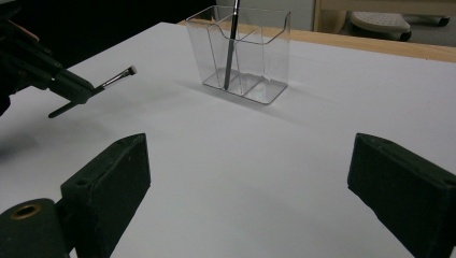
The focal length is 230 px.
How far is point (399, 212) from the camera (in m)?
0.074
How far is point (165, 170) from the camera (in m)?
0.258
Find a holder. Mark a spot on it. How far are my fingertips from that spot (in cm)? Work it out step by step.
Where the fingertips would meet: at (245, 142), depth ~ 11.2 cm
Holder: at (258, 77), depth ~ 29.0 cm
Forward = object depth - fingertip depth = 29.0 - 11.2 = 17.8 cm
Right of the fingertips ~ 3.0 cm
Down from the fingertips ~ -6.9 cm
Straight-line distance = sqrt(forward**2 + right**2 + down**2) = sqrt(17.8**2 + 3.0**2 + (-6.9)**2) = 19.3 cm
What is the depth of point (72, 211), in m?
0.060
